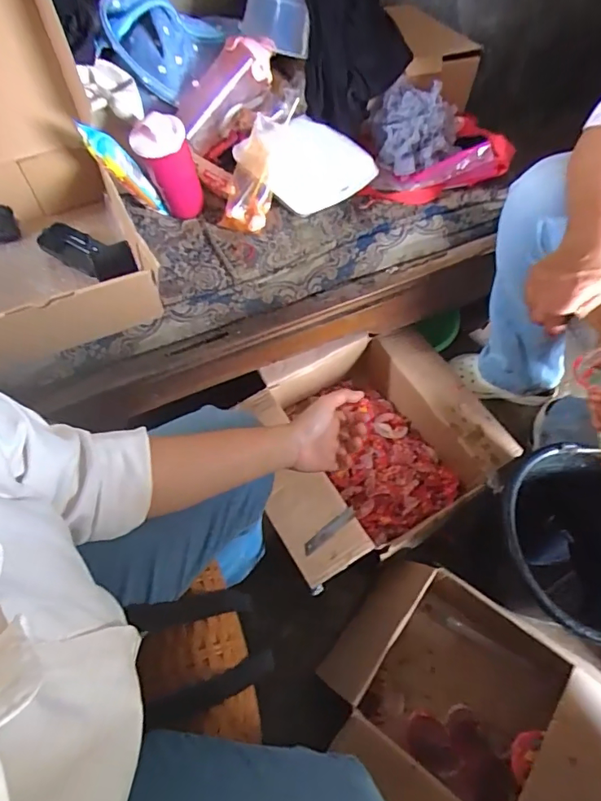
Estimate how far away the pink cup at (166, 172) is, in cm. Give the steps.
Opposite edges: (144, 116), (201, 211)
Actual size: about 16.6 cm
Size in pixels = sqrt((201 - 144)^2 + (211 - 116)^2) = 111 px
Focal length: about 480 px
Depth = focal length * actual size / size in pixels = 480 * 16.6 / 111 = 71.8 cm
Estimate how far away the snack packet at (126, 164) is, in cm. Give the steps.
Opposite edges: (76, 121), (168, 215)
Actual size: about 19.0 cm
Size in pixels = sqrt((168 - 76)^2 + (215 - 121)^2) = 132 px
Depth = focal length * actual size / size in pixels = 480 * 19.0 / 132 = 69.1 cm
